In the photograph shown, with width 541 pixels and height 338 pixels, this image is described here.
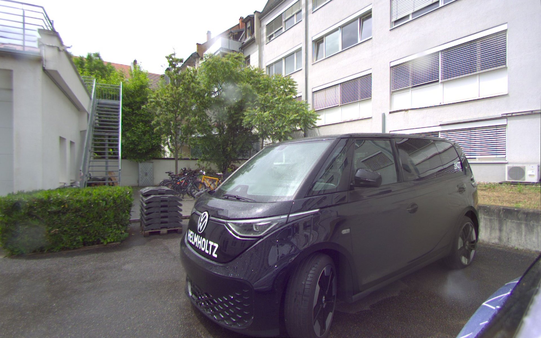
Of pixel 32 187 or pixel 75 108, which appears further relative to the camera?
pixel 75 108

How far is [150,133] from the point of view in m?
17.7

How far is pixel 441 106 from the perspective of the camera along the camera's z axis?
1100 centimetres

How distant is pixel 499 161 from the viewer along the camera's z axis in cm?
950

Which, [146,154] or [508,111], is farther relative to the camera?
[146,154]

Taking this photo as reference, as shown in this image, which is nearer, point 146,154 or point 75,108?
point 75,108

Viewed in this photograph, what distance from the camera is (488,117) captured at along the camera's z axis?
9.72m

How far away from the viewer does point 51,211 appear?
485 cm

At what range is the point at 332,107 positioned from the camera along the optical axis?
16060mm

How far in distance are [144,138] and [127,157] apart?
167 centimetres

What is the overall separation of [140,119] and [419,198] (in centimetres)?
1732

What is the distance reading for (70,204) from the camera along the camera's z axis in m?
5.01

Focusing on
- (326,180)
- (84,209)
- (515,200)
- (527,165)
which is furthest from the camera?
(527,165)

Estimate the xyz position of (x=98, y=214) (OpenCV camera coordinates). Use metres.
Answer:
(-3.14, 0.87, 5.21)

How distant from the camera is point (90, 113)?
479 inches

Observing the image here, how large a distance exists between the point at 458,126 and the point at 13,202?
12996 millimetres

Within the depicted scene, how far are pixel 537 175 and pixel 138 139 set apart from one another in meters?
18.1

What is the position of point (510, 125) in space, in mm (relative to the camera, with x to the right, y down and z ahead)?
(8051, -1286, 9231)

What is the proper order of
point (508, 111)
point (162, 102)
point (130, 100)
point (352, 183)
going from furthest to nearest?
point (130, 100), point (162, 102), point (508, 111), point (352, 183)

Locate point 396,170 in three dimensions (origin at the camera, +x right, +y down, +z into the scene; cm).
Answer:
(153, 5, 330)

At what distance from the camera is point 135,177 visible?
17627mm

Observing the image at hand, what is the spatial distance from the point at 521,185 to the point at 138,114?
60.3ft

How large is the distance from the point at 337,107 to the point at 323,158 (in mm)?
13741
